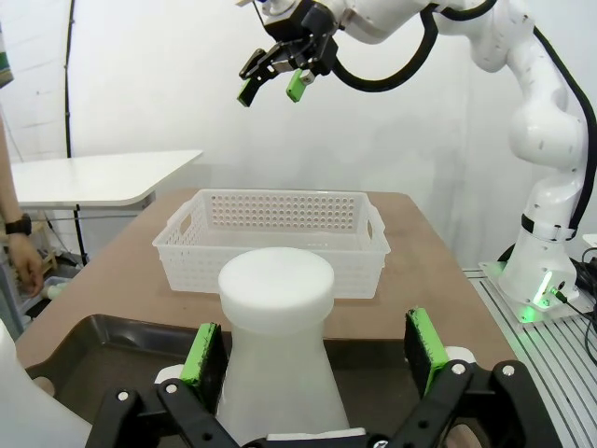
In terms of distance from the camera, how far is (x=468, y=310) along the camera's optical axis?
1.257 ft

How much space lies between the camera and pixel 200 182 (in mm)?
1427

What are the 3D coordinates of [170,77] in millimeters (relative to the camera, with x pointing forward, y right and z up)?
(1275, -545, 639)

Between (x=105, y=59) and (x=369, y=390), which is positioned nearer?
(x=369, y=390)

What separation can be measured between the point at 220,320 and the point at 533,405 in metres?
0.346

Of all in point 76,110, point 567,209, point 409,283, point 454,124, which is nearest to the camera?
point 409,283

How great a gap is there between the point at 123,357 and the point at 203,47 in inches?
50.21

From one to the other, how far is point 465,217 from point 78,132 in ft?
6.251

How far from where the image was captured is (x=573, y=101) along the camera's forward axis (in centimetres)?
45.9

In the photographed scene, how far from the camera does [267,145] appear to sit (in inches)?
52.83

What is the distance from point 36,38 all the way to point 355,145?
1.838 m

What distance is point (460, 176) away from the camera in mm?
1304

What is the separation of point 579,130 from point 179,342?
2.287ft

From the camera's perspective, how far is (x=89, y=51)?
1256 mm

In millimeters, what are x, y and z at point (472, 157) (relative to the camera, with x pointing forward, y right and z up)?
(1266, 731, 295)

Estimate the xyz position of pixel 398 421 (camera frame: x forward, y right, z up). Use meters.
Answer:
(0.247, 0.086, -0.165)

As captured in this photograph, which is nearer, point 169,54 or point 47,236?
point 169,54

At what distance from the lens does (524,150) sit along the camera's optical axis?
1.621ft

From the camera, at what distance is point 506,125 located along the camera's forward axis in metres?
1.186

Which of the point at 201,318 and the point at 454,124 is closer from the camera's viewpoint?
the point at 201,318

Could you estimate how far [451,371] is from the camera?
0.295ft

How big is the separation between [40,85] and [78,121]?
0.408 m

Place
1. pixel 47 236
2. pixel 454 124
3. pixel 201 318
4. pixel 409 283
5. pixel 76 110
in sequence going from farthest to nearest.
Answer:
pixel 47 236, pixel 76 110, pixel 454 124, pixel 409 283, pixel 201 318
